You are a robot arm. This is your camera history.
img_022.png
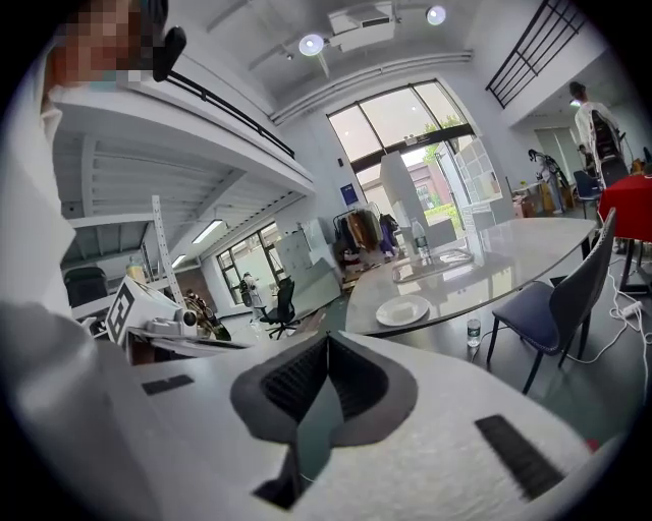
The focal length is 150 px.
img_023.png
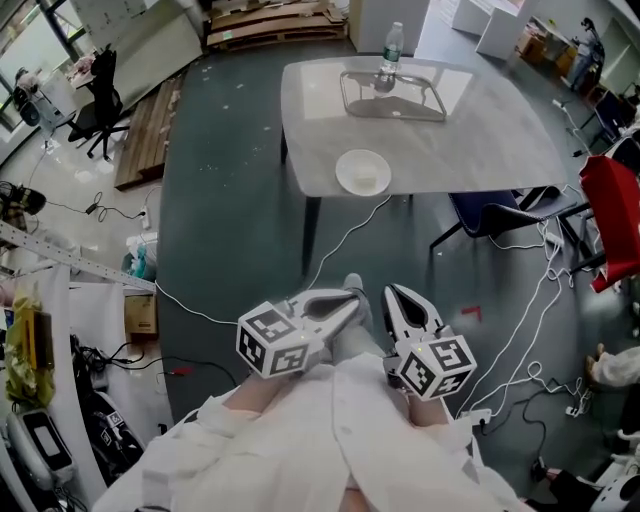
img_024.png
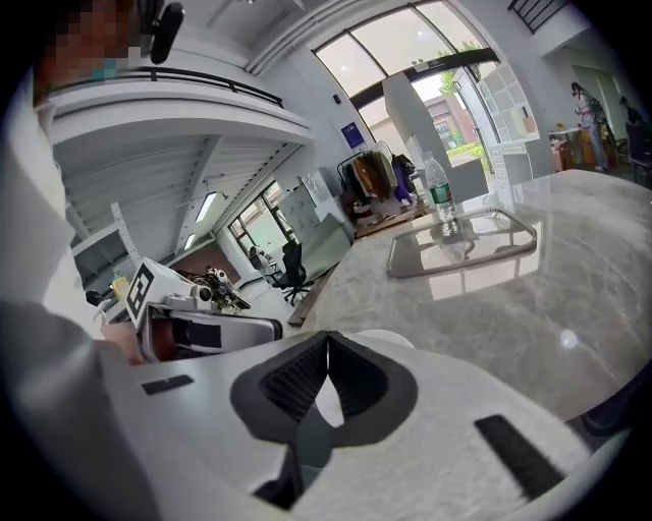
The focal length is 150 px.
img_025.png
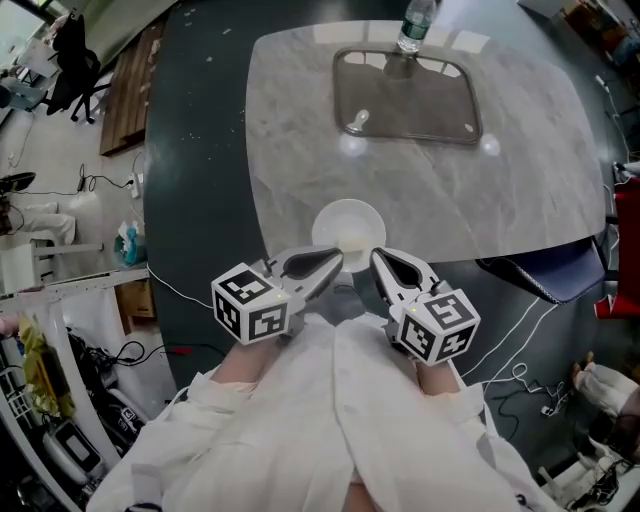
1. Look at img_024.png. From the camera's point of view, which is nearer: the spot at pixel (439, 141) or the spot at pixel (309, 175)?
the spot at pixel (439, 141)
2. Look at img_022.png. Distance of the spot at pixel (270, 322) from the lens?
about 2.48 m
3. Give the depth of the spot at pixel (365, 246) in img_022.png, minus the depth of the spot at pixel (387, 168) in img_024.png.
0.83 m
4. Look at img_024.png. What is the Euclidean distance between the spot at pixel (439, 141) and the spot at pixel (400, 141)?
about 1.83 m
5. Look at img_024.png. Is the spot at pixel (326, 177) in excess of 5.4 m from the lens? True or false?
false
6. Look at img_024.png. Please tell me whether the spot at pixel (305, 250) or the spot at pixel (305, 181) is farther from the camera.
the spot at pixel (305, 250)
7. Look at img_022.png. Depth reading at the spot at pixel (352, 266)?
about 3.37 m
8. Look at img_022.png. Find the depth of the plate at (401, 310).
about 0.40 m
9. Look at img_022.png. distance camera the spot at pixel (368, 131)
about 3.31 m
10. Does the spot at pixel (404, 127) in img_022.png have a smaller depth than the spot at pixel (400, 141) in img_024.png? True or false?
false
